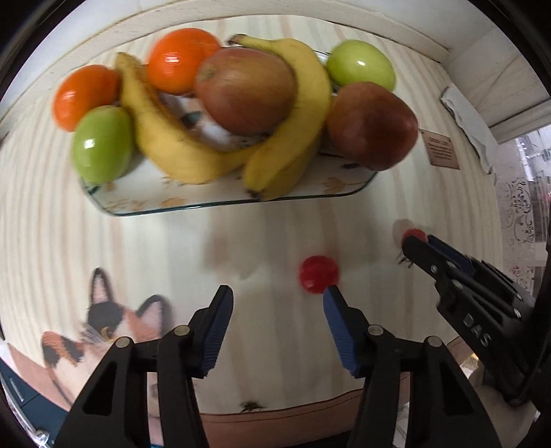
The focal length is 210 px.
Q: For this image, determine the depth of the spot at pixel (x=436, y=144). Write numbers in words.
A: Nineteen centimetres.
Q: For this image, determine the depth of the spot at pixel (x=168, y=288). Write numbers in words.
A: Fifteen centimetres.
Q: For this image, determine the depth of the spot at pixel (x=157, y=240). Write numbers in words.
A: Fifteen centimetres.
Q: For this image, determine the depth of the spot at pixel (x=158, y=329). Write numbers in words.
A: Fourteen centimetres.
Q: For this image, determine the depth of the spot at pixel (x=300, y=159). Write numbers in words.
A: Twelve centimetres.
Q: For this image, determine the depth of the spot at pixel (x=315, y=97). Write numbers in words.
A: Thirteen centimetres.
